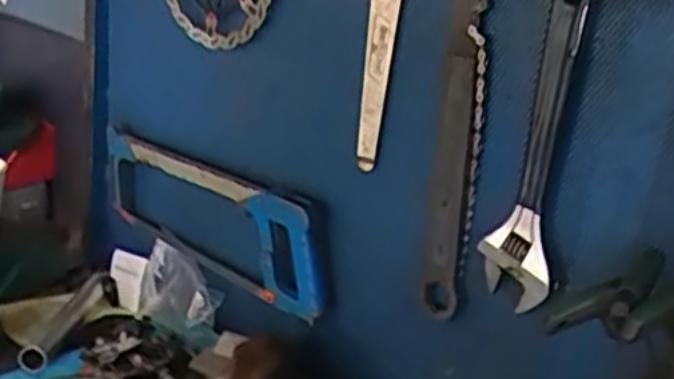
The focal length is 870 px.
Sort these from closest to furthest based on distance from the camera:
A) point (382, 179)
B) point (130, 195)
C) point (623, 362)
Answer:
point (623, 362), point (382, 179), point (130, 195)

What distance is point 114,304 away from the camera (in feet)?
3.95

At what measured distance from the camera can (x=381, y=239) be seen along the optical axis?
88.5 centimetres

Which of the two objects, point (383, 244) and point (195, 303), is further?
point (195, 303)

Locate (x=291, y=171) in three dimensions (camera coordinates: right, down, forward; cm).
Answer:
(-5.0, -2.0, 94.9)

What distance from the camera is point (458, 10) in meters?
0.76

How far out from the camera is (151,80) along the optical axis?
1.07 metres

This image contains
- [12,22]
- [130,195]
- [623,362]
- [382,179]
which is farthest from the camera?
[12,22]

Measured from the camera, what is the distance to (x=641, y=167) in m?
0.70

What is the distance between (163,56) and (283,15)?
0.20 m

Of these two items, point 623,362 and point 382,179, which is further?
point 382,179

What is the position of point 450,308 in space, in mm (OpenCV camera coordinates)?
(112, 118, 853)

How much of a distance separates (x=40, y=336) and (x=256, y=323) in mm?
278

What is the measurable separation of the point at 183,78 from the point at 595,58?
50.5 centimetres

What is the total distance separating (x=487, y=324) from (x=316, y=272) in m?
0.21

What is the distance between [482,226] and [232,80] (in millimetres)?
341

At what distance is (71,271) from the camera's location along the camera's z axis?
1.24 m

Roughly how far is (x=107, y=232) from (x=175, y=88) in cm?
28.0

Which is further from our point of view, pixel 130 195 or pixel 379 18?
pixel 130 195

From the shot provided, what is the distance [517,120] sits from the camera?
0.75 meters

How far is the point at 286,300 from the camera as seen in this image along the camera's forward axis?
38.95 inches

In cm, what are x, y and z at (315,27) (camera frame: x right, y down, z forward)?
(-2.2, -16.5, 88.3)

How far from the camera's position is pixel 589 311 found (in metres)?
0.65
